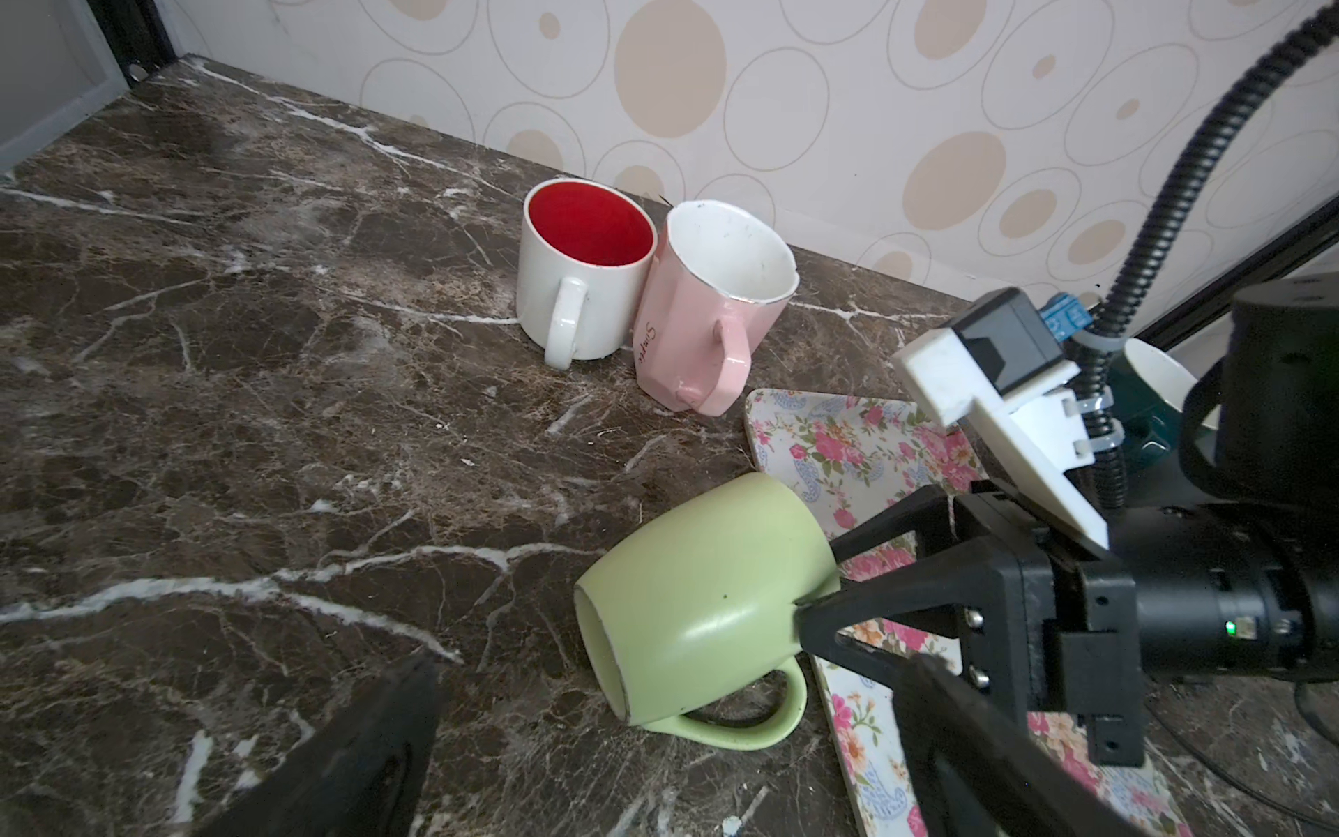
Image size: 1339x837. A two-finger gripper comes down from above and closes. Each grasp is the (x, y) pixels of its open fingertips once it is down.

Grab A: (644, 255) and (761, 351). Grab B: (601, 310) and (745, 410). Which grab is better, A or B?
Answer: A

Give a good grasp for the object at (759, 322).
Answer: [[642, 262], [771, 344]]

